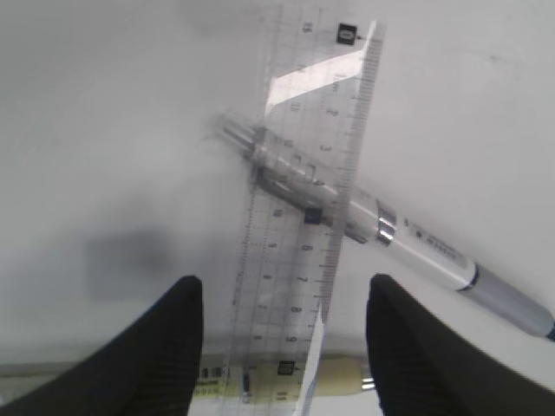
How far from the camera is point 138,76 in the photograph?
115 mm

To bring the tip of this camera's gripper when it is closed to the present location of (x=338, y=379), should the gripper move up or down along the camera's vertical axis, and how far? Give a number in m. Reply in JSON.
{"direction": "down", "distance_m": 0.029}

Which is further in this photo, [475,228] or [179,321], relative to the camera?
[475,228]

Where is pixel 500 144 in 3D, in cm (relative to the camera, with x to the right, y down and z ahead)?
(7.0, -1.6, 13.6)

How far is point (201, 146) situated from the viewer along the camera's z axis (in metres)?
0.122

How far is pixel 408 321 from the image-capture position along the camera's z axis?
0.299 feet

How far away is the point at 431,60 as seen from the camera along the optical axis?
12.6 cm

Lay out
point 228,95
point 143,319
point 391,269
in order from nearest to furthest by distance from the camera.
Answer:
1. point 143,319
2. point 228,95
3. point 391,269

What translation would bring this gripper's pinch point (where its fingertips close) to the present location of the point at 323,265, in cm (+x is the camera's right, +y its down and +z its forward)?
(1.2, -0.9, 1.4)

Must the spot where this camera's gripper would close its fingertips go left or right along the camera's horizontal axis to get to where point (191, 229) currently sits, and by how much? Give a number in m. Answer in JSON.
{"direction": "left", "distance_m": 0.028}

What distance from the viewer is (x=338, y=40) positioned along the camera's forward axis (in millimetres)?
118

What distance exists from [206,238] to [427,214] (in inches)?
2.77

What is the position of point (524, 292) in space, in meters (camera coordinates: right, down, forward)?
(0.086, 0.035, 0.151)

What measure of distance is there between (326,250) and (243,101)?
0.170ft

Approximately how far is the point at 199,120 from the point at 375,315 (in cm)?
7.1

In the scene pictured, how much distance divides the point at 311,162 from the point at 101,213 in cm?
6.1

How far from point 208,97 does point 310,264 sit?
59mm

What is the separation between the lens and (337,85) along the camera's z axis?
0.395ft

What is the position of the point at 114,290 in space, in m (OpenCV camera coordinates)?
(-0.049, 0.029, 0.129)

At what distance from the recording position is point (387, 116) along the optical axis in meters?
0.128

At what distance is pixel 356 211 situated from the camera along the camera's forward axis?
12.6 centimetres

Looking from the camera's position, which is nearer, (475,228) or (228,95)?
(228,95)

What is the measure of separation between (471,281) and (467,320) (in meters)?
0.022

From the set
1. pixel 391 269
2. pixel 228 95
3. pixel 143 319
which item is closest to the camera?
pixel 143 319

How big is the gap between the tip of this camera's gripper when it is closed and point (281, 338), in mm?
20

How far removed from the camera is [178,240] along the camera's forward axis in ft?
0.419
